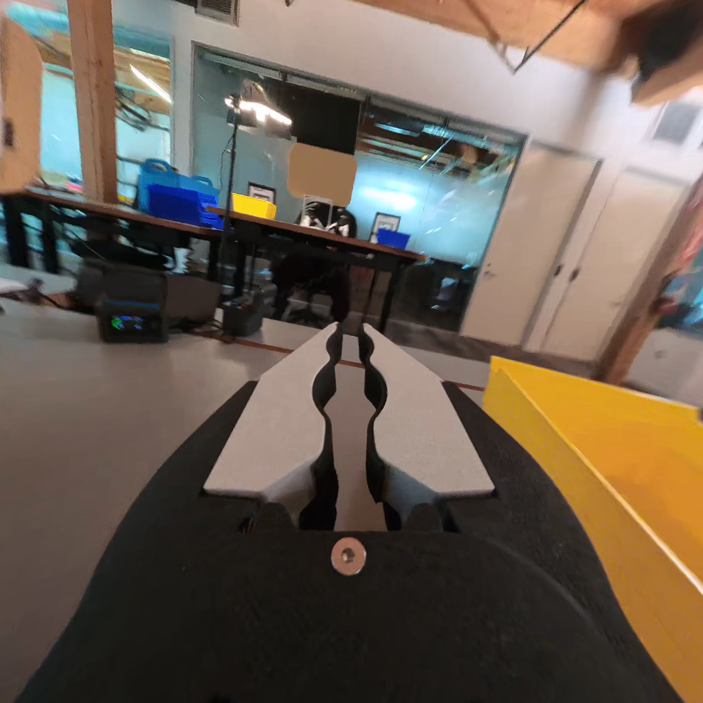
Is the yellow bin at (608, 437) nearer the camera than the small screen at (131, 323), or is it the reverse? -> yellow bin
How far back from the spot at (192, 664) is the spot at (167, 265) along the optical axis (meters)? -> 2.25
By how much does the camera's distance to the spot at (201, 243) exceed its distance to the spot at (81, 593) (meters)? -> 3.10
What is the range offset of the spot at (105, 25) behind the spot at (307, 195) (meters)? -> 0.48
